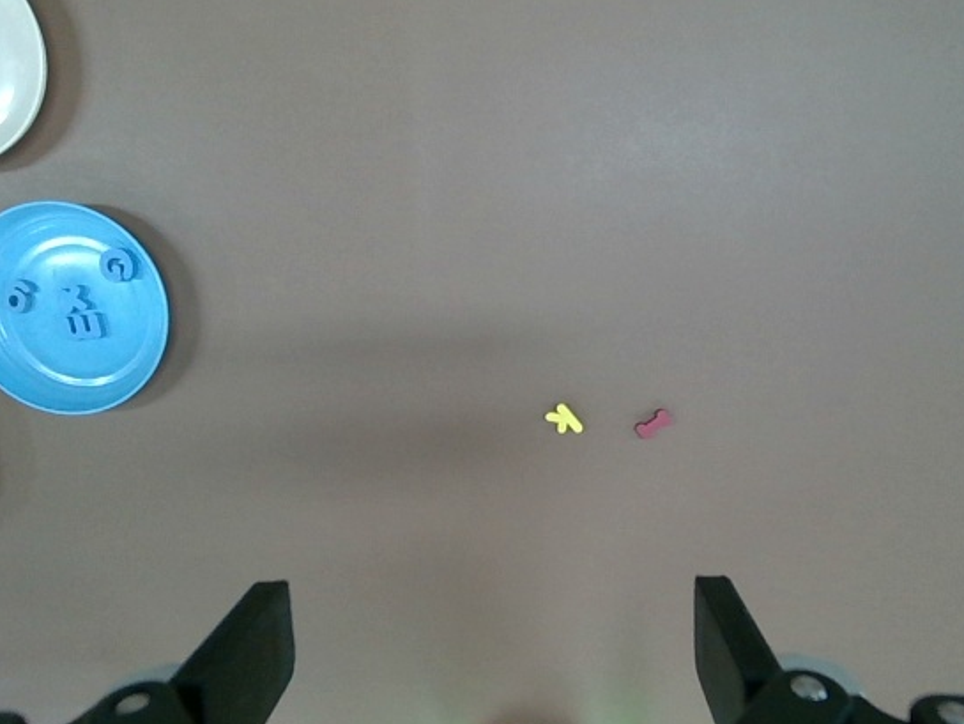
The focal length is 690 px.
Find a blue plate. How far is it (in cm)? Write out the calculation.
Location: (57, 374)
Opposite edges: (69, 204), (69, 413)
Apparent size = 413 - 204 = 209 px
Real size: about 19.6 cm
Distance from the camera = focal length * real size / apparent size = 690 * 19.6 / 209 = 64.7 cm
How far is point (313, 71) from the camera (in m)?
0.609
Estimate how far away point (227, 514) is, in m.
0.687
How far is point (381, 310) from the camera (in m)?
0.645
